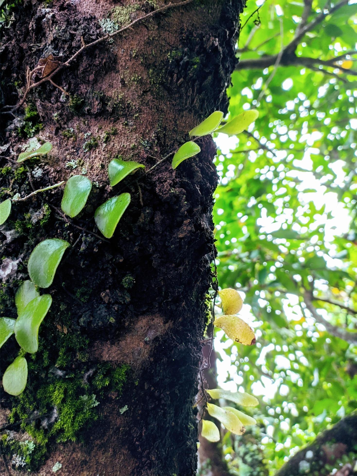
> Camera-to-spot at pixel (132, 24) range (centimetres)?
25.6
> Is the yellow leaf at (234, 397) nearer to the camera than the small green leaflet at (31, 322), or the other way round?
small green leaflet
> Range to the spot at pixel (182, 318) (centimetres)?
25.0
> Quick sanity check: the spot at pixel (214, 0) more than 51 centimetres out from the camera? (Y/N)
N
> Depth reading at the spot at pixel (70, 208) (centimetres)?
21.2
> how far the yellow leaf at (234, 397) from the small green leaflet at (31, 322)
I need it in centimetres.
19.8
